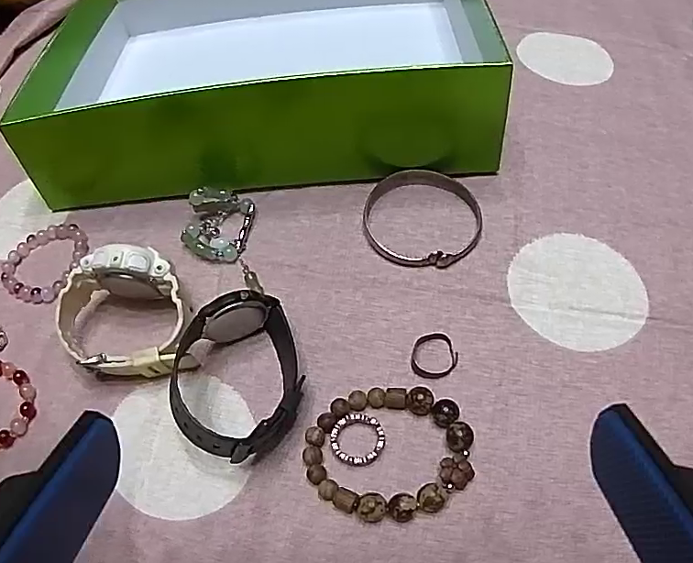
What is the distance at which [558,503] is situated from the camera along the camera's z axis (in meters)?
0.203

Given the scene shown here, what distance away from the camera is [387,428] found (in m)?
0.230

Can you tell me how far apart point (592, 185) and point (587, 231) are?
36mm

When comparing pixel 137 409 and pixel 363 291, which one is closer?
pixel 137 409

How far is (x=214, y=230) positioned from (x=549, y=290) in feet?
0.567

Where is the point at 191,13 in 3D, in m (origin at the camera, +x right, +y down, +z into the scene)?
(-0.129, -0.218, 0.414)

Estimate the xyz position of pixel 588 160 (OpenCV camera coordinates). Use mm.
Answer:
(142, -71, 306)

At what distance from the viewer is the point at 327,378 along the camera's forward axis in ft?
0.804

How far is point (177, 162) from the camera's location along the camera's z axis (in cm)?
29.0

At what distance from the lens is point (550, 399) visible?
229 millimetres

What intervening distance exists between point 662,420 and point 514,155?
0.563ft

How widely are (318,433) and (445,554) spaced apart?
2.79 inches

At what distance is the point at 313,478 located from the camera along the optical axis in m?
0.217

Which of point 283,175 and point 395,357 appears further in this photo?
point 283,175

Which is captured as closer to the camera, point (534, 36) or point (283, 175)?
point (283, 175)

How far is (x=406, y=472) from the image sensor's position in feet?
0.715

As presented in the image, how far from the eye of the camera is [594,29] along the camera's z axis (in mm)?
388
